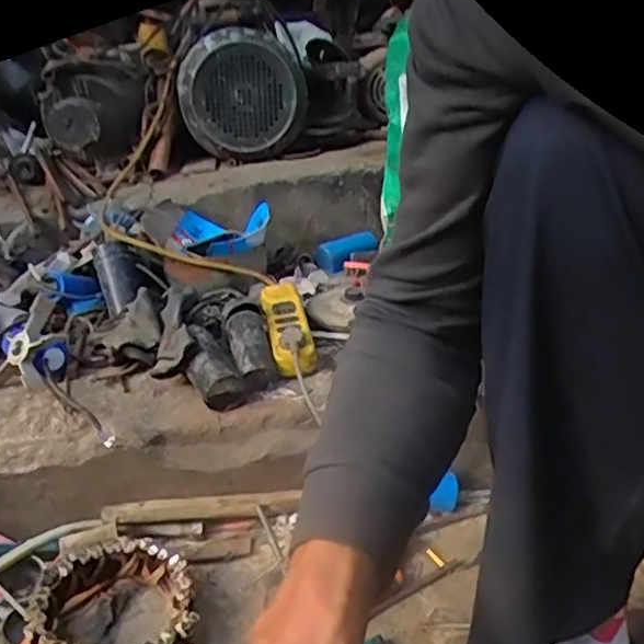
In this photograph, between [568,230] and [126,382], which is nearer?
[568,230]

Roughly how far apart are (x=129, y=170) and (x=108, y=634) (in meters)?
0.867

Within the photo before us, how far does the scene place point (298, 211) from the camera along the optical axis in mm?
1255

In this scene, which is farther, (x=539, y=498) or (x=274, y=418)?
(x=274, y=418)

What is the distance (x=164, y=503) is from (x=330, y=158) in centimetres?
73.7

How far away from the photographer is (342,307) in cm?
101.9

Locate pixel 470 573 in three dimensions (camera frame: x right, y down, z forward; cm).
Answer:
(16.6, 28.1, 73.3)

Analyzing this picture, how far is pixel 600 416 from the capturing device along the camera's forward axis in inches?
13.55

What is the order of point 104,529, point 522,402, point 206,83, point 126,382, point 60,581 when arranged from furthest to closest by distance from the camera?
point 206,83 → point 126,382 → point 104,529 → point 60,581 → point 522,402

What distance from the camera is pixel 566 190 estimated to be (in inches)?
11.34

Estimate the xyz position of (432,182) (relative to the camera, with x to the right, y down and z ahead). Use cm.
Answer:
(5.6, -7.2, 33.9)

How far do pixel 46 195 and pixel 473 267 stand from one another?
1071 millimetres

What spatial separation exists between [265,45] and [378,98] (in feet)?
1.080

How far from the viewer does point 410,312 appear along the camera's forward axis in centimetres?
39.0

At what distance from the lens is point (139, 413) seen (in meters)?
0.821

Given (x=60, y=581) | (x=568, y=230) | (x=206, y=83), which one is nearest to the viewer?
(x=568, y=230)

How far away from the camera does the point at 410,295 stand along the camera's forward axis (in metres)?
0.385

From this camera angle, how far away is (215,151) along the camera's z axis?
1324 mm

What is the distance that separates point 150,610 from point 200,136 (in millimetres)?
900

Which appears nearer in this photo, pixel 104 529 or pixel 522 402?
pixel 522 402

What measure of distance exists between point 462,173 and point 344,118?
3.866ft

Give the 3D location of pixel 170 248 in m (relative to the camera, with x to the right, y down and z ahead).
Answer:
(-0.258, -0.126, 1.127)

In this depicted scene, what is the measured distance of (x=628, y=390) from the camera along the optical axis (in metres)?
0.336
